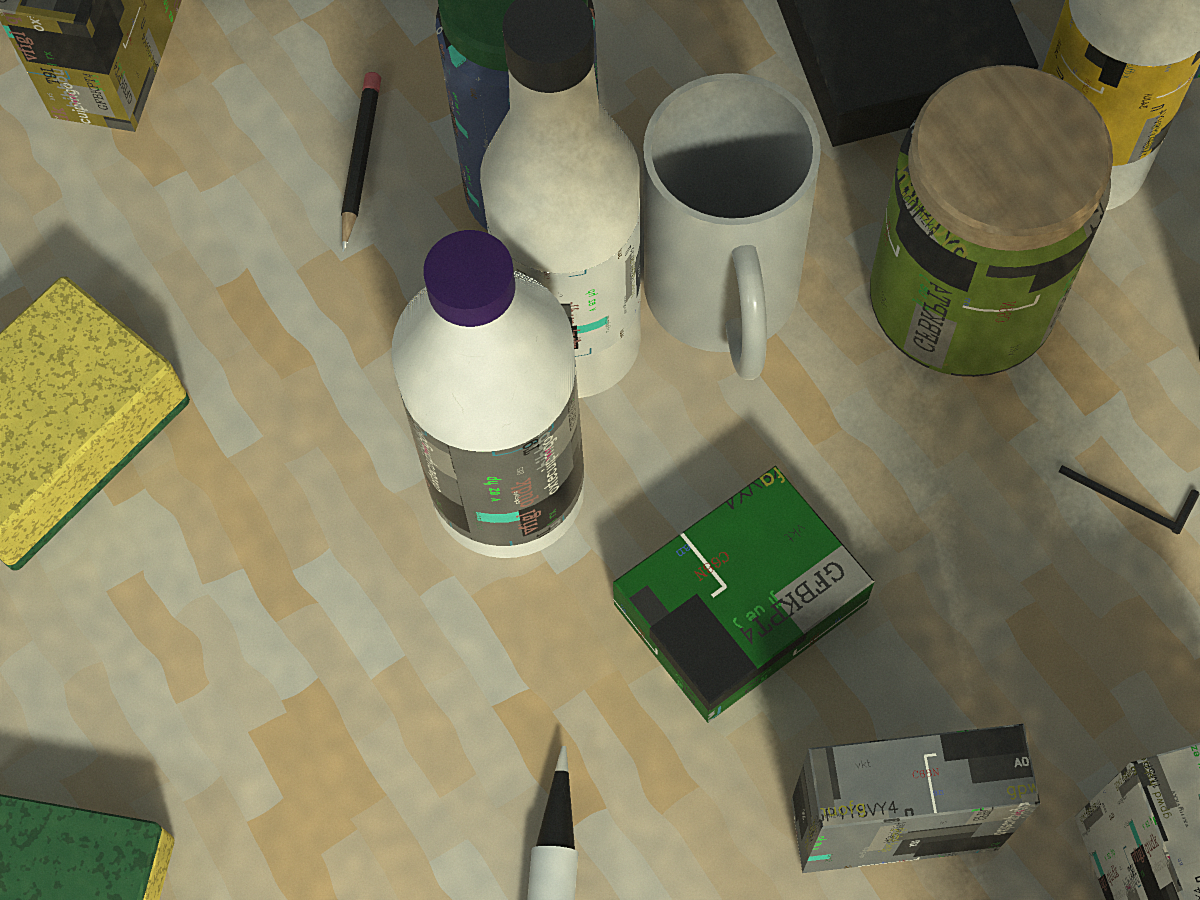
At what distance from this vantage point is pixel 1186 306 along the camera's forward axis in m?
0.826

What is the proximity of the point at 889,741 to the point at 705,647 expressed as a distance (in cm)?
10.0

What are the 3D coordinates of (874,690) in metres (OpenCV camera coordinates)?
(0.112, 0.098, 0.761)

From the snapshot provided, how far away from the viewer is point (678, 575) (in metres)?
0.750

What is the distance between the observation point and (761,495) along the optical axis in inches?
30.04

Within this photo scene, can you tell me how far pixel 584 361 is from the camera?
0.783 meters

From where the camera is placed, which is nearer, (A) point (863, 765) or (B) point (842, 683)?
(A) point (863, 765)

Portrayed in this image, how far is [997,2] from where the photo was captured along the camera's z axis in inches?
33.77

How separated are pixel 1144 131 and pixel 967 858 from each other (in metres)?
0.312

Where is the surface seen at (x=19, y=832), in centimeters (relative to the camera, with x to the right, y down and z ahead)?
(-22.4, 14.7, 71.8)

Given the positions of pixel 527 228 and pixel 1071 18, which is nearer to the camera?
pixel 527 228

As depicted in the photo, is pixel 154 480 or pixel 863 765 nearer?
pixel 863 765

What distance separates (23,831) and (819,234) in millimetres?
423

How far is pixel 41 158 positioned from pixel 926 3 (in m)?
0.417

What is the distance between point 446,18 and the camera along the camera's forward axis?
28.13 inches

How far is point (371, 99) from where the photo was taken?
2.852 feet

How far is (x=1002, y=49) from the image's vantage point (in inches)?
33.37

